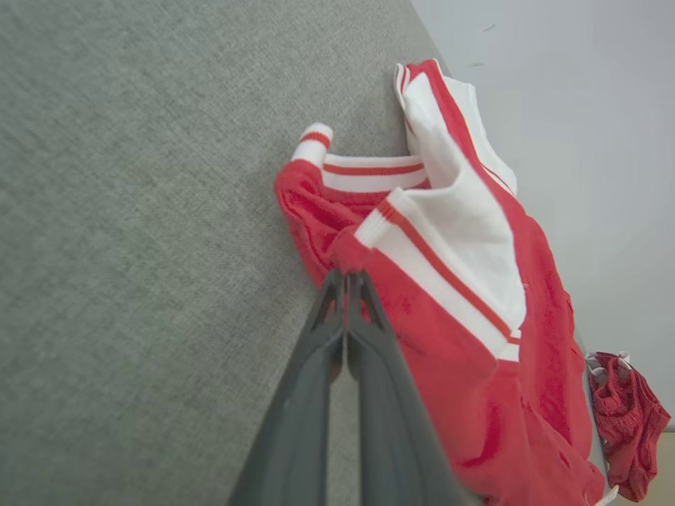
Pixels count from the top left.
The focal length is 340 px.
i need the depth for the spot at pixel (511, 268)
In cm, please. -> Approximately 12 cm.
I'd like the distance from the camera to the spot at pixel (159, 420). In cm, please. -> 8 cm, roughly.
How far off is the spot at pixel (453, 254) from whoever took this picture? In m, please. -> 0.12 m.
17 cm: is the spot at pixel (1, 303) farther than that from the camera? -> No
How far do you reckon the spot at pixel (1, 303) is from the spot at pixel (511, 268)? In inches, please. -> It comes to 6 in.
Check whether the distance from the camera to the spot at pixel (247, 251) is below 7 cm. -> No
